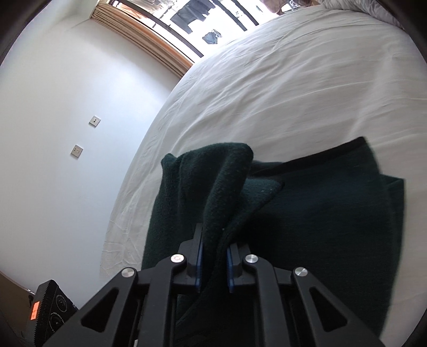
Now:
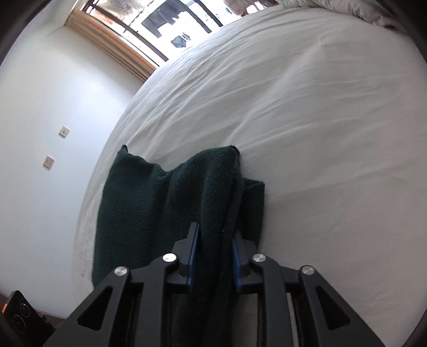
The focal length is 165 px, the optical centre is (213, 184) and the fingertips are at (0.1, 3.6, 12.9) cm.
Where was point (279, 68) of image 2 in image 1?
[368, 72]
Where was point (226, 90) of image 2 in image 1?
[324, 84]
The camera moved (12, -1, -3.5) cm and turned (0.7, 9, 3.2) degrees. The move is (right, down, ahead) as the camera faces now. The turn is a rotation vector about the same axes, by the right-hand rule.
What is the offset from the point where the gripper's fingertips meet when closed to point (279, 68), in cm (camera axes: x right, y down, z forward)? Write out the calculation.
Match in image 1: (368, 72)
Lens distortion: too large to triangulate
Depth ≈ 20.5 cm
Right of the camera ≈ 10.8 cm
Down from the camera ≈ -19.0 cm
From the fingertips = (right, down, depth) − fingertips = (10.8, -19.0, 20.5) − (0.1, 3.6, 12.9) = (10.7, -22.6, 7.6) cm
Between the fingers? no
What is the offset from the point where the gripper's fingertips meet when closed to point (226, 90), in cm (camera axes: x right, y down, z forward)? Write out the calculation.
Match in image 1: (324, 84)
Lens distortion: too large to triangulate
Depth ≈ 25.7 cm
Right of the camera ≈ 2.4 cm
Down from the camera ≈ -16.6 cm
From the fingertips = (right, down, depth) − fingertips = (2.4, -16.6, 25.7) − (0.1, 3.6, 12.9) = (2.3, -20.2, 12.8) cm
Between the fingers? no
